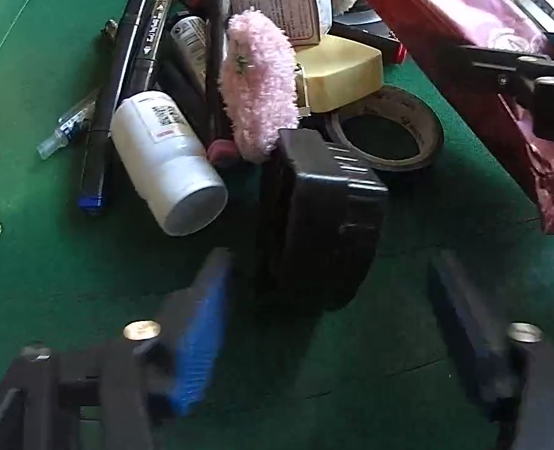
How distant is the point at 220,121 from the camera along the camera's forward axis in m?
0.162

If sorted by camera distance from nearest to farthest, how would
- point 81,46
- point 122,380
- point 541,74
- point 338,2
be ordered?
point 122,380 → point 541,74 → point 338,2 → point 81,46

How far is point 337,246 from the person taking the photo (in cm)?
12.0

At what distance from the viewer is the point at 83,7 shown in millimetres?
258

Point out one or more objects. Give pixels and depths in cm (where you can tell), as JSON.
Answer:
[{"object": "tape roll", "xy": [392, 132], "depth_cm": 19.9}, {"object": "red pouch", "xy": [461, 20], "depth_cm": 14.2}, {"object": "black ribbed case", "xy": [323, 220], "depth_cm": 11.6}, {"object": "pink fluffy pouf", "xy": [258, 82]}, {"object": "white bottle", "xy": [167, 158], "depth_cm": 14.3}]

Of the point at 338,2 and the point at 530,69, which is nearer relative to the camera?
the point at 530,69

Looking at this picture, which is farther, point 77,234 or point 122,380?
point 77,234

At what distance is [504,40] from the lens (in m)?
0.143

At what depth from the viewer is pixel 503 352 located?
0.236ft

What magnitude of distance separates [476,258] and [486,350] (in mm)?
106

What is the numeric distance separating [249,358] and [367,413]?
51mm

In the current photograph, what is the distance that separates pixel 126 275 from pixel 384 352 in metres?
0.113

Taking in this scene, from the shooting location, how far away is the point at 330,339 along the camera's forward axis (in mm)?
151

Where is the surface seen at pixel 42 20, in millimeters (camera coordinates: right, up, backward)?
(-207, 159, -251)

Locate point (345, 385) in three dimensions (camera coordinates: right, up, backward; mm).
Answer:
(25, -64, -142)

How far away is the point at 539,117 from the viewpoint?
105 mm

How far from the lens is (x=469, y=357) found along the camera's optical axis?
78 mm

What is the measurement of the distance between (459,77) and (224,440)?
17.9cm
